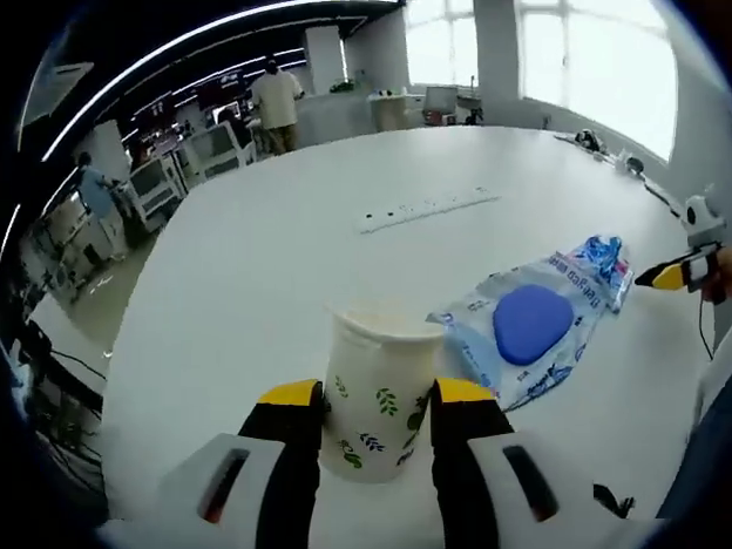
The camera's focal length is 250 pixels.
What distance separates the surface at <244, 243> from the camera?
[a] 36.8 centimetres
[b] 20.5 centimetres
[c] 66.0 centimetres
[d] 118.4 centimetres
a
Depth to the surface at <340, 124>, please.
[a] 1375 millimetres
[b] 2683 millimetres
a
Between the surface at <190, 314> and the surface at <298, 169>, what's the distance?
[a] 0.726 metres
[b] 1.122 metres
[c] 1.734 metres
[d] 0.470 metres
d
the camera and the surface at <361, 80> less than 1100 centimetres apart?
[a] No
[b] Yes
b
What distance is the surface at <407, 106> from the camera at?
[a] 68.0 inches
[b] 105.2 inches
b
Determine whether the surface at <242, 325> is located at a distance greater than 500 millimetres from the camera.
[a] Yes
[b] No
b
